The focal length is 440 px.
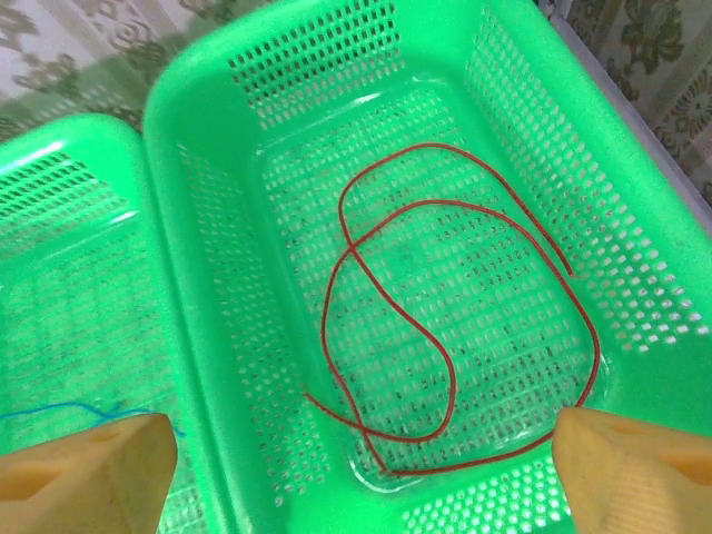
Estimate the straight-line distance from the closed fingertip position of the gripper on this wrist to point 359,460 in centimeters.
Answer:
22.4

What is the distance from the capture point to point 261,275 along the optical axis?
1.061 ft

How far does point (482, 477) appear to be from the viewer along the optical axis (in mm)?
273

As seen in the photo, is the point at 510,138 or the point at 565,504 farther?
the point at 510,138

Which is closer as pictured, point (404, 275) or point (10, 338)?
point (404, 275)

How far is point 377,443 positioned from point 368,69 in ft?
0.962

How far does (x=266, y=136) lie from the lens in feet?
1.226

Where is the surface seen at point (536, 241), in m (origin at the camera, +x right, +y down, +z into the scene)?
(0.129, -0.018, 0.315)

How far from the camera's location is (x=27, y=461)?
0.071 meters

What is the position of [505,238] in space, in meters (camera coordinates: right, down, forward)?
(0.108, -0.021, 0.322)

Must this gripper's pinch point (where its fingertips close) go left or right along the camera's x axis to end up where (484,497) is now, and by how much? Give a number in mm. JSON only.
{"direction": "right", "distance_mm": 72}

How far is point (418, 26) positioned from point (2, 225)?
1.242ft

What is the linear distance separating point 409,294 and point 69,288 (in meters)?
0.300

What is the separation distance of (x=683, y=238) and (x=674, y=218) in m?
0.011

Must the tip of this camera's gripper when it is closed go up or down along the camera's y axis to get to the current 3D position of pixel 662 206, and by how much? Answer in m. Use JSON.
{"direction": "up", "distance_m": 0.066}

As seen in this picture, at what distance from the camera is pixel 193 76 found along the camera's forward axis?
0.310 meters

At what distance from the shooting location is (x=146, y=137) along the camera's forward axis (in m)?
0.294

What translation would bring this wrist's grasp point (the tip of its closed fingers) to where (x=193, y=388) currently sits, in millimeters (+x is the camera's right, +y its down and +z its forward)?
(-90, 30, 139)

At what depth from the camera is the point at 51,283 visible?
38.6 cm

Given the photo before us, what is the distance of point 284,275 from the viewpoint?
34.2 cm

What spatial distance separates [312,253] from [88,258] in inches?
8.24

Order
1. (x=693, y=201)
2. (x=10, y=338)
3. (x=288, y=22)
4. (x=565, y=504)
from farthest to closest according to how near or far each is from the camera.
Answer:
1. (x=10, y=338)
2. (x=693, y=201)
3. (x=288, y=22)
4. (x=565, y=504)

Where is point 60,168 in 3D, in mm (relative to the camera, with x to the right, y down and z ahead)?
(-232, -76, 333)

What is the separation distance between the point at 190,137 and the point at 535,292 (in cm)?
27.1

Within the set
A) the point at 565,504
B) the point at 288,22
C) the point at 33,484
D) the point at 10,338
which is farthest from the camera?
the point at 10,338

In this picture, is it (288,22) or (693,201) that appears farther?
(693,201)

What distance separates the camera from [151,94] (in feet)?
1.001
